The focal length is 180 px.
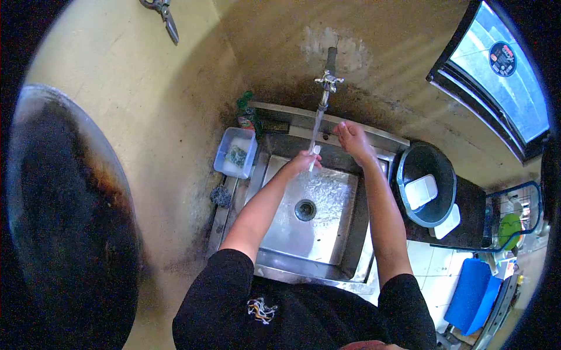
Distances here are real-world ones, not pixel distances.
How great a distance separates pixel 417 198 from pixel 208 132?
2.838 feet

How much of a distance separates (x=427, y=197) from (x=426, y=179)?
85mm

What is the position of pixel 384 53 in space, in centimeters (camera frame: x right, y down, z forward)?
(27.7, -34.0, 32.2)

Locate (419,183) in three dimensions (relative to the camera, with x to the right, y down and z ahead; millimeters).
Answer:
(626, 11, 621)

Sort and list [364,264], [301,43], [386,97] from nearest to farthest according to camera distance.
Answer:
[301,43] < [386,97] < [364,264]

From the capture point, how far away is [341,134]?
1.369 feet

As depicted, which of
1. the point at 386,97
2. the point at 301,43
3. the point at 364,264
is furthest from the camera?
the point at 364,264

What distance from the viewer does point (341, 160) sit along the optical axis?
894mm

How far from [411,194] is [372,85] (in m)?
0.48

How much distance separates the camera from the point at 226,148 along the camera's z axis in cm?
64.8

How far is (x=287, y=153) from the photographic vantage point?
943 mm

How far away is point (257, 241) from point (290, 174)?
0.778 ft

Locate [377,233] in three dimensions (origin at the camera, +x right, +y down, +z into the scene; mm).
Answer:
(224, 121, 357)

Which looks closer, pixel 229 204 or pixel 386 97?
pixel 386 97

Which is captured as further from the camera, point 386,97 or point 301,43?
point 386,97

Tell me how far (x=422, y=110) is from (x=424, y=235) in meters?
0.60

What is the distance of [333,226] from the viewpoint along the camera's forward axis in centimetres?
83.0

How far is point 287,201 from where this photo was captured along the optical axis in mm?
871

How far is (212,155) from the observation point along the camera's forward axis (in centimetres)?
56.6

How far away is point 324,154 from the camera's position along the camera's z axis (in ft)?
3.00

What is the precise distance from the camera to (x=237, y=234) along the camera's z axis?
36.7 centimetres

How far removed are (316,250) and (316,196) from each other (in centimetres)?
27.0
